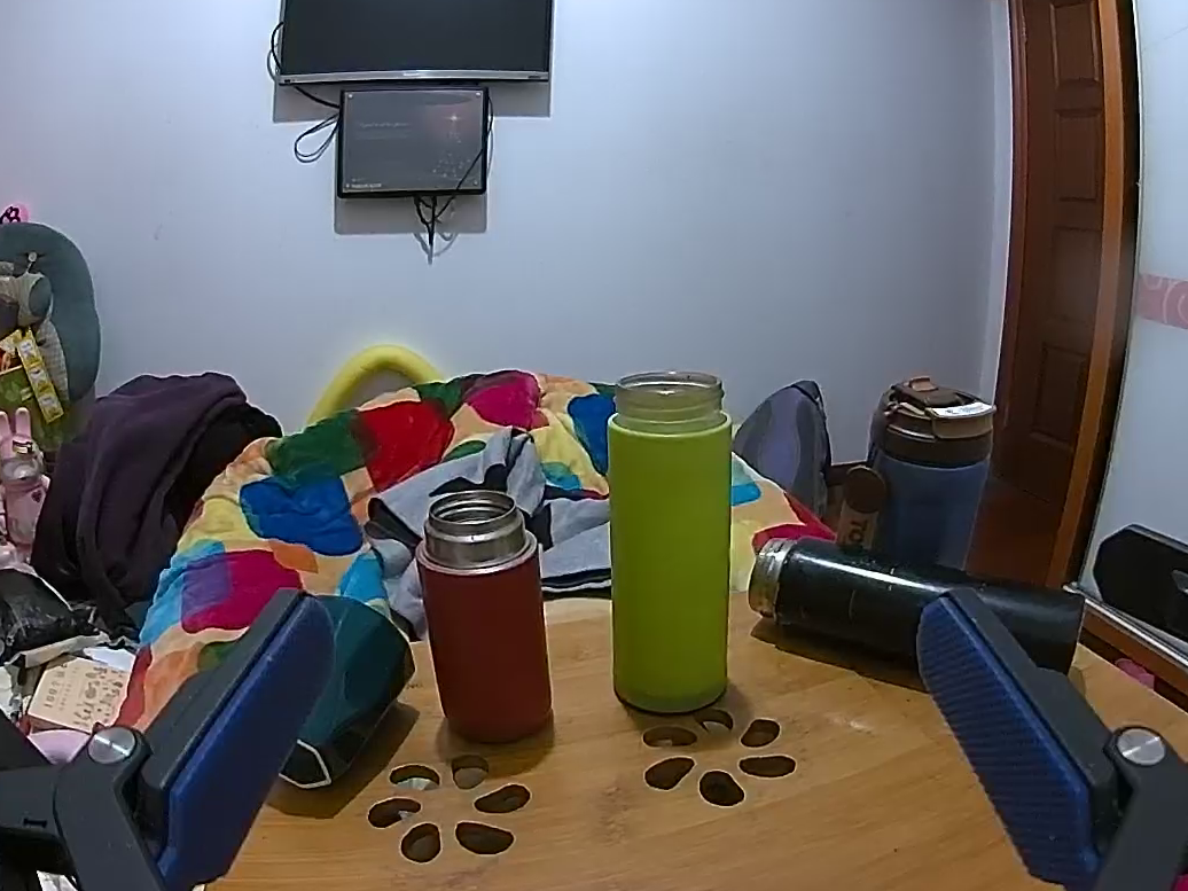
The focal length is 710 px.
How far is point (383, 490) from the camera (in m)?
0.810
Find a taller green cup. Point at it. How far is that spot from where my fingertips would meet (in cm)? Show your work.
Where the fingertips would meet: at (627, 579), depth ≈ 13.1 cm
Taller green cup: at (669, 432), depth ≈ 33.1 cm
Forward = object depth - fingertip depth = 33.1 - 13.1 = 20.0 cm
Right of the fingertips ≈ 1.9 cm
Down from the fingertips ≈ -1.7 cm
Total distance = √(forward² + right² + down²) = √(20.0² + 1.9² + (-1.7)²) = 20.2 cm
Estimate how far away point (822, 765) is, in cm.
31.3
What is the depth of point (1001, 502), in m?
2.387
